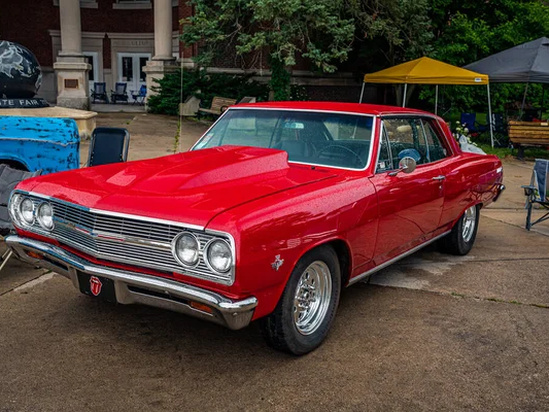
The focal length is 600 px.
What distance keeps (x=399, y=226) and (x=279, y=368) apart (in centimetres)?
169

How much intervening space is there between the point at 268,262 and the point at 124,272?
0.89 meters

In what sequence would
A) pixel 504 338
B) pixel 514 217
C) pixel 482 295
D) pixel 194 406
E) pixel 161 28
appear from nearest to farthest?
1. pixel 194 406
2. pixel 504 338
3. pixel 482 295
4. pixel 514 217
5. pixel 161 28

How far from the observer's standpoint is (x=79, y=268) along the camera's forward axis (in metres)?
3.74

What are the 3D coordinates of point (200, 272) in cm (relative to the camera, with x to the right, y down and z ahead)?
(-42, 38, 340)

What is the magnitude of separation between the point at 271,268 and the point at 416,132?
2801 mm

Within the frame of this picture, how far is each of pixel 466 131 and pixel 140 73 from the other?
20.1m

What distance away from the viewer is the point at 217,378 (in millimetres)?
3700

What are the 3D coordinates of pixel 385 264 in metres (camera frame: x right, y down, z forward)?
(0.91, 0.47, 4.94)

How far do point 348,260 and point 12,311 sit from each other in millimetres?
2643

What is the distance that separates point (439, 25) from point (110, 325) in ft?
63.0

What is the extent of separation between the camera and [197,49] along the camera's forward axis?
2162cm

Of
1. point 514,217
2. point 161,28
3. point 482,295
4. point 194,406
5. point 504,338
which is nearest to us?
point 194,406

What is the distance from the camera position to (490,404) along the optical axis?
3.52 meters

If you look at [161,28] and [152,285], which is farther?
[161,28]

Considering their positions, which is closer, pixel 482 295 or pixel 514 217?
pixel 482 295

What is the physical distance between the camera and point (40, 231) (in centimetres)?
414

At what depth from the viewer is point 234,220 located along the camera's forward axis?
131 inches

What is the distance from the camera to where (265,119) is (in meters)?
5.23

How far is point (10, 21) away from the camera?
95.0 ft

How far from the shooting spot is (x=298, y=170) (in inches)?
182

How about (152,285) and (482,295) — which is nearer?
(152,285)

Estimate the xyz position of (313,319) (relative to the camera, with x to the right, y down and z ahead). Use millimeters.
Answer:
(268, 780, 4139)
